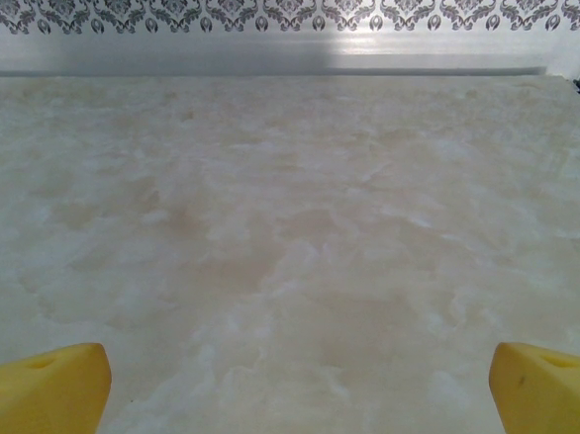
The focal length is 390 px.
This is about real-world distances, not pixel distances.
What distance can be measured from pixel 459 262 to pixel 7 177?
0.33 m

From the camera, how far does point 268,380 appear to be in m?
0.18

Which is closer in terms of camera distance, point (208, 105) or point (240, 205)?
point (240, 205)

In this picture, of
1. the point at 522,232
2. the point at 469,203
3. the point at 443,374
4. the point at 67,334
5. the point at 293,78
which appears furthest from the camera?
the point at 293,78

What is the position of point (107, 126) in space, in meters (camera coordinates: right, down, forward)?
(-0.164, -0.082, 0.351)

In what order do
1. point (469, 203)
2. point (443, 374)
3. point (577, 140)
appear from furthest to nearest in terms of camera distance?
point (577, 140)
point (469, 203)
point (443, 374)

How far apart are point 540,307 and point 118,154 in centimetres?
31.4

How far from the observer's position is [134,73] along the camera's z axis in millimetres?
450

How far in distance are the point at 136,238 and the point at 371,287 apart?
15.0 cm

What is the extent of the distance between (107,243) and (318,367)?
0.506 ft

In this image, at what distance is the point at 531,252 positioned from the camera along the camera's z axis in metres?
0.23

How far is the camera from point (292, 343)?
195mm

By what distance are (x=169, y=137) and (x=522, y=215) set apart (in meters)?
0.28

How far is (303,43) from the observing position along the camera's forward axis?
419mm

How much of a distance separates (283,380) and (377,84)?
0.31 metres

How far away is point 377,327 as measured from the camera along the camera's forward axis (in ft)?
0.66

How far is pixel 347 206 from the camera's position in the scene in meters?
0.27

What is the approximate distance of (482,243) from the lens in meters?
0.24

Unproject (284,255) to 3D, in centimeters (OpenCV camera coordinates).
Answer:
(-0.3, 2.3, 23.7)

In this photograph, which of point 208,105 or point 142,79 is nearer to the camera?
point 208,105

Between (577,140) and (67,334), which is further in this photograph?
(577,140)

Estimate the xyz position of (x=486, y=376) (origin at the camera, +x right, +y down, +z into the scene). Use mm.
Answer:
(92, 75, 179)

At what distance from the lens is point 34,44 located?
0.44 metres
